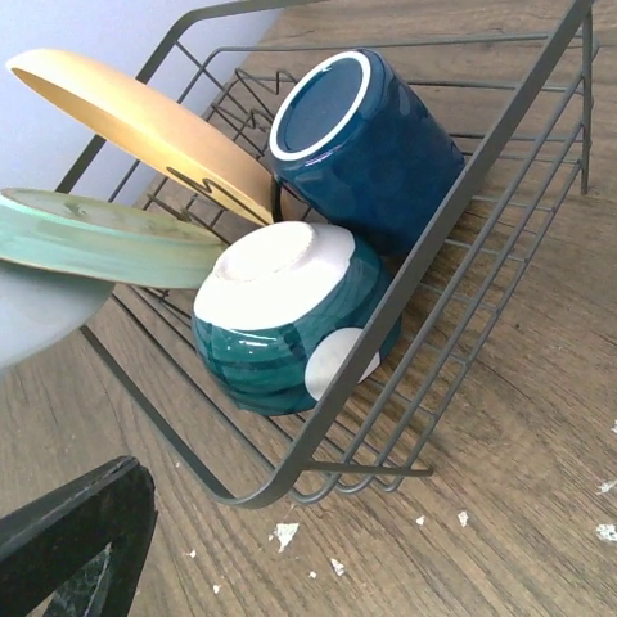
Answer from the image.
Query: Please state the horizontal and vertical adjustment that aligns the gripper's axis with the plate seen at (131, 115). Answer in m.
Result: left: 0.134; up: 0.053
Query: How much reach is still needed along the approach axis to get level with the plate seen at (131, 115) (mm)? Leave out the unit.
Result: 205
